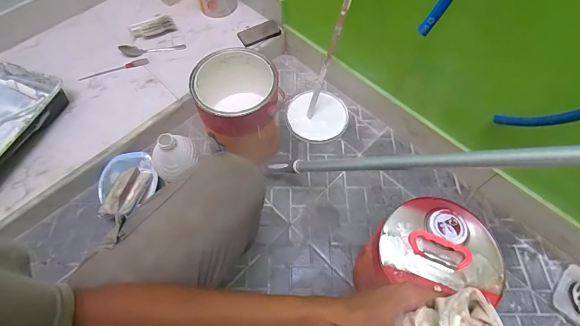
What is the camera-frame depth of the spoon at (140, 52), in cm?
90.4
